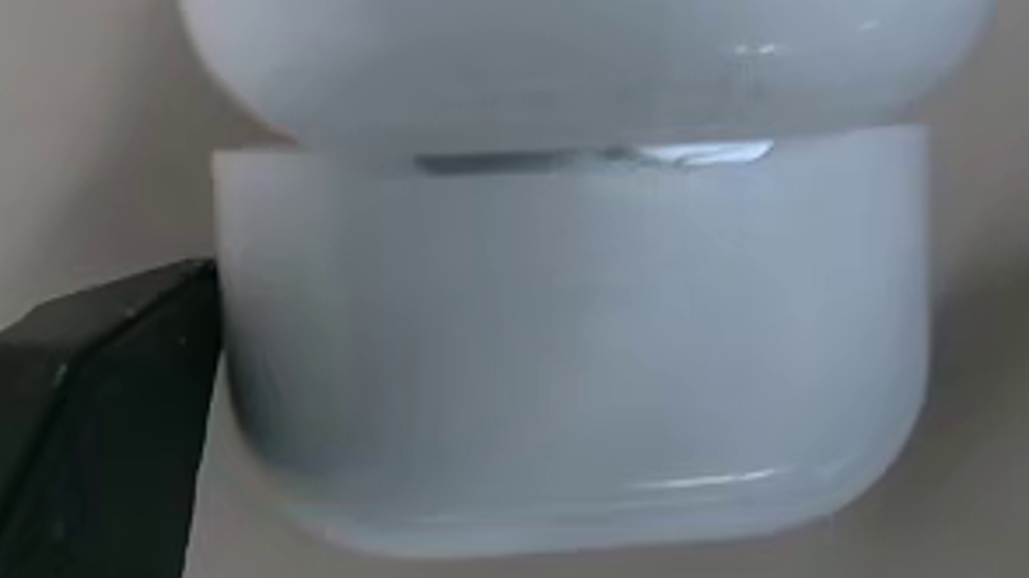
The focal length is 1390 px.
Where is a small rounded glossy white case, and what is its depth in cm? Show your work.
Position in the image: (575, 267)
Edge pixels: (216, 182), (927, 176)
Size in pixels = sqrt((927 - 216)^2 + (182 - 176)^2) = 711 px
Real size: about 4.4 cm
Depth = focal length * real size / size in pixels = 1390 * 4.4 / 711 = 8.6 cm
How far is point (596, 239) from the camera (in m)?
0.084
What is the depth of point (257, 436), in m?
0.089
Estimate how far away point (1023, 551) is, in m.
0.099
